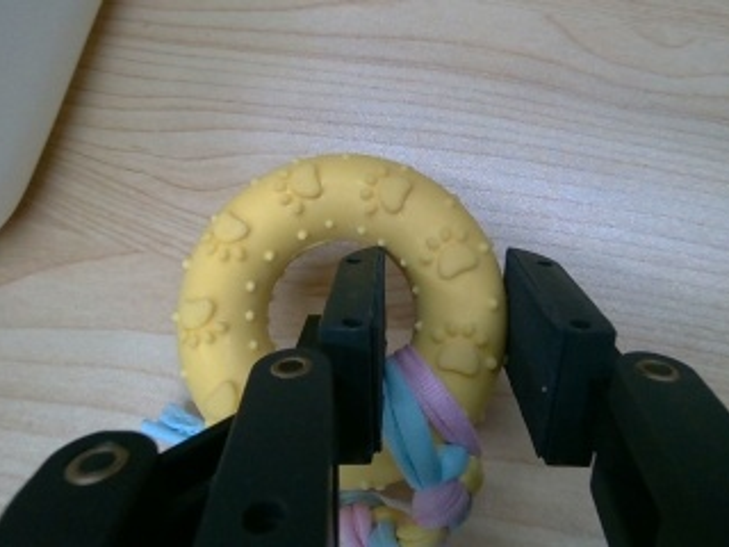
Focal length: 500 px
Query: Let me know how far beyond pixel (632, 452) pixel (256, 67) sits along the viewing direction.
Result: That's about 0.093 metres.
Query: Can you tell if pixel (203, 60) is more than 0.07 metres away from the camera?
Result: yes
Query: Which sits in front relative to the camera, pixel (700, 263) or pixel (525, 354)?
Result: Pixel (525, 354) is the nearer one.
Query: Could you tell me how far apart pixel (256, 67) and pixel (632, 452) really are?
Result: About 0.143 metres.
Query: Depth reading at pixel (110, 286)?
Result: That's 0.149 metres.
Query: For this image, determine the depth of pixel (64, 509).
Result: It's roughly 0.053 metres from the lens.
